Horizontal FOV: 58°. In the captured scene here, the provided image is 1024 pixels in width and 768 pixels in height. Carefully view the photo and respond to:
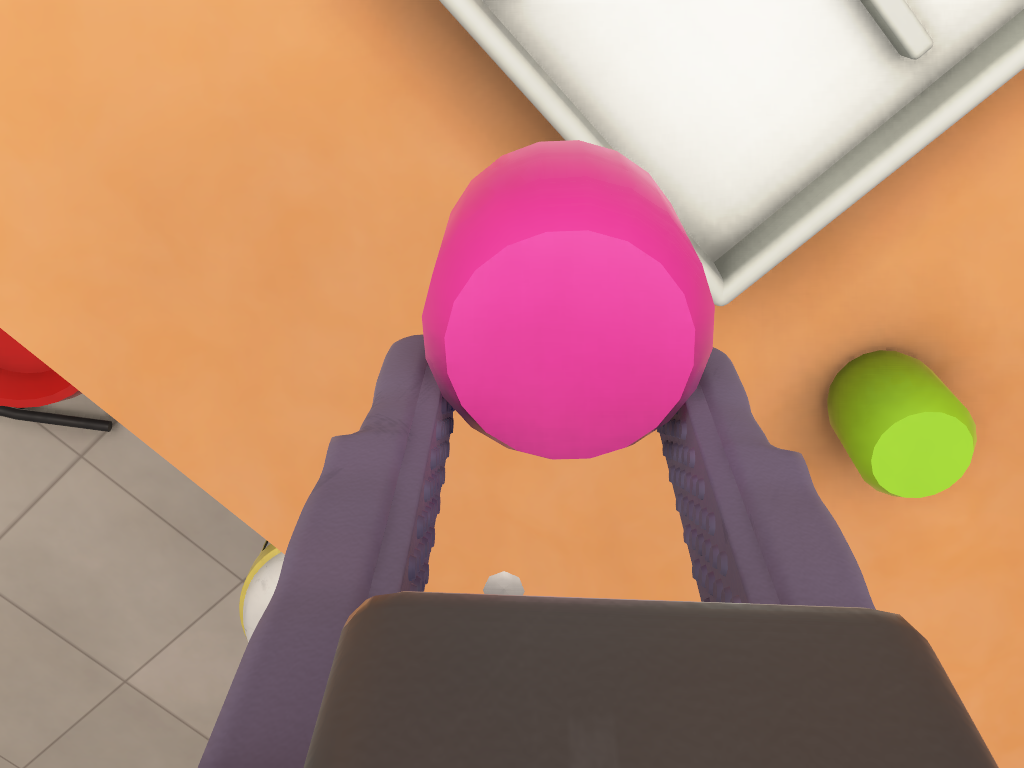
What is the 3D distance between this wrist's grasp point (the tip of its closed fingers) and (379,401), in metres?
0.039

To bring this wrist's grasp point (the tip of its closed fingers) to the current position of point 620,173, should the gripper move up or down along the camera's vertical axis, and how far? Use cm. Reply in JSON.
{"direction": "up", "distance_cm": 3.3}

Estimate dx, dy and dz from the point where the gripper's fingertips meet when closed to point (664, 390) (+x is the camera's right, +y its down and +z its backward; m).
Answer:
(0.014, 0.001, 0.033)

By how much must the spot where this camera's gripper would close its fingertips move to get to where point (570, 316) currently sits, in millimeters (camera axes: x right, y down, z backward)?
(0, -9, 37)

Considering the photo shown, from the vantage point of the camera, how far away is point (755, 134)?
317mm

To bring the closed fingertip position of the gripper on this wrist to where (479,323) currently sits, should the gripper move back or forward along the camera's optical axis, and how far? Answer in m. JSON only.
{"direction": "back", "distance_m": 0.037}

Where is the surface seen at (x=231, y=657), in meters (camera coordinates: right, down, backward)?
(-0.450, 0.439, -1.494)

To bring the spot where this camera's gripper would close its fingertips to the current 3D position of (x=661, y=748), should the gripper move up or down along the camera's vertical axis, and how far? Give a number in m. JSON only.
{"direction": "down", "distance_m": 0.016}

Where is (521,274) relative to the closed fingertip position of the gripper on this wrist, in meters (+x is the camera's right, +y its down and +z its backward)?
(-0.007, -0.015, 0.040)

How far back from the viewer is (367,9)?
12.57 inches

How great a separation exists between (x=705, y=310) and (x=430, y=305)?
0.040 metres

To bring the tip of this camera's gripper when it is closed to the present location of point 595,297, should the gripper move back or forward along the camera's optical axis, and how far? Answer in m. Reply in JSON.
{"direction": "back", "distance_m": 0.039}

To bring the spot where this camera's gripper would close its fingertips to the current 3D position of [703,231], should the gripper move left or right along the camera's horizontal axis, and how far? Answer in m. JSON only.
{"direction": "right", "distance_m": 0.060}

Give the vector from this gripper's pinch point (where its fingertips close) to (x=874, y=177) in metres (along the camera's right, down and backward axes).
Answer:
(0.108, -0.066, -0.129)

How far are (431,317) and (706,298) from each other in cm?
4.0

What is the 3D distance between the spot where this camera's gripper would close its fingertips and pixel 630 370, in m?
0.035

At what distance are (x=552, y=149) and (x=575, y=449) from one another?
2.01 inches

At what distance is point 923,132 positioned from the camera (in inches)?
11.46

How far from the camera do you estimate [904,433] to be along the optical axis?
33.1 centimetres

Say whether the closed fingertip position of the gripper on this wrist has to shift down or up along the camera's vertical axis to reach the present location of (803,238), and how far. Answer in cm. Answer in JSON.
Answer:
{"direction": "up", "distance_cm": 4.8}
